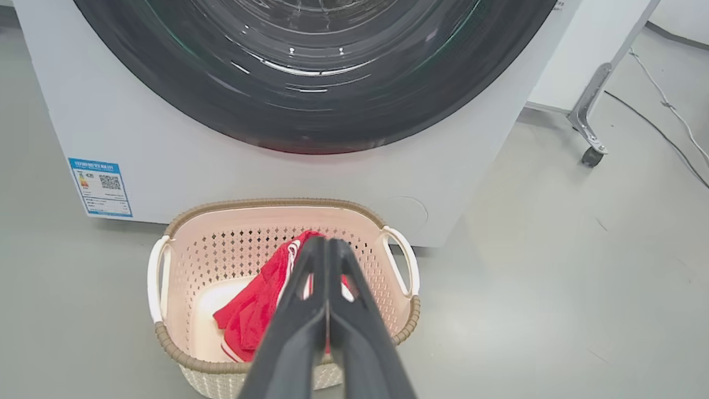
[request] Check if the point at 146,117 is closer to camera than the point at 55,203.
[reply] Yes
[request] Depth of the point at 561,262 from the viewer? (Unit: cm)
[reply] 76.1 centimeters
[request] If I'm looking through this camera, how far away is the point at 473,385? (Unit: cm)
[reply] 52.9 centimeters
[request] What depth would a depth sensor at the camera report for the point at 488,3? (Unit: cm)
[reply] 35.9 centimeters
[request] Looking at this photo, what's the depth of the point at 254,175? (Unit: cm)
[reply] 51.9 centimeters
[request] How much distance separates the camera from the point at 387,61? (Unit: cm)
[reply] 40.9 centimeters
[request] how far the point at 488,3 from the point at 146,117
(Unit: cm)
[reply] 39.3 centimeters
